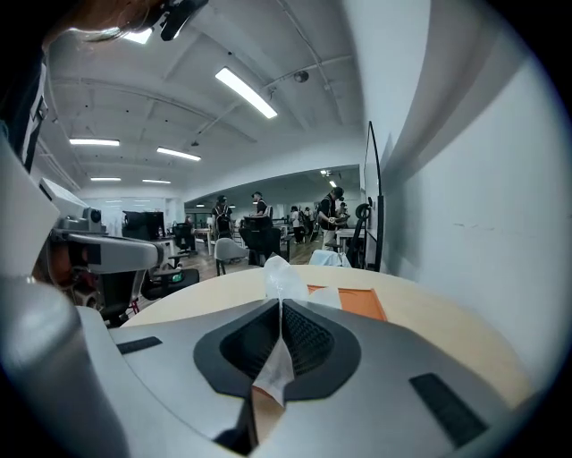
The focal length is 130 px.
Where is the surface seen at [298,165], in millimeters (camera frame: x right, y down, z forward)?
(362, -1651, 3240)

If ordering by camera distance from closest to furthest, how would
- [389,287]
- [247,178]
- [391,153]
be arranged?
[389,287]
[391,153]
[247,178]

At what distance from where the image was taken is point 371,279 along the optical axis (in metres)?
0.530

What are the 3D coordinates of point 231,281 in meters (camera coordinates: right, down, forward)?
(-0.229, 0.220, 0.542)

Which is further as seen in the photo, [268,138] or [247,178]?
[247,178]

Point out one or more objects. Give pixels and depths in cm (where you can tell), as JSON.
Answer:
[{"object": "tissue", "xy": [279, 280]}, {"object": "box", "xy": [350, 301], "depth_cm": 27.4}]

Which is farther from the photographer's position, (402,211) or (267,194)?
(267,194)

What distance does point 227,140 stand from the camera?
3.646 meters

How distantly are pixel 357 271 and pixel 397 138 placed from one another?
85.5 centimetres

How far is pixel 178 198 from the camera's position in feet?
18.424

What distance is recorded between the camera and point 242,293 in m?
0.455

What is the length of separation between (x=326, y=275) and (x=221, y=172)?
5.200m

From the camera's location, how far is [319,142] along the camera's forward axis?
291.5cm

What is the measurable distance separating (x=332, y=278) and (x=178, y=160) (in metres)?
6.653

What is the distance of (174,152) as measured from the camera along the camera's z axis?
8.808ft

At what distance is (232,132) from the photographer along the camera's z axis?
10.648ft

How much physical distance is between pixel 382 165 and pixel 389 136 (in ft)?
1.494

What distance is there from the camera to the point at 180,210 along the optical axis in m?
5.949
